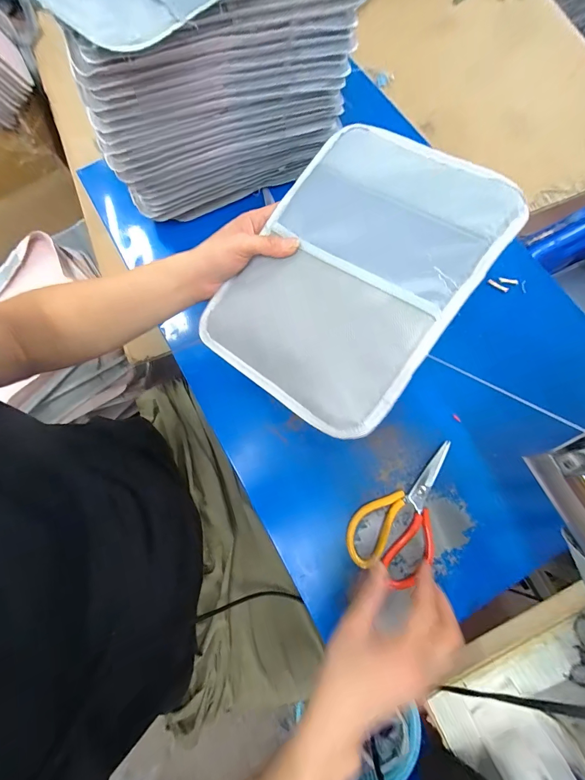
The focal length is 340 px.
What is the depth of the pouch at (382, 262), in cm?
36.3
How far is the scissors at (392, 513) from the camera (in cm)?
43.8
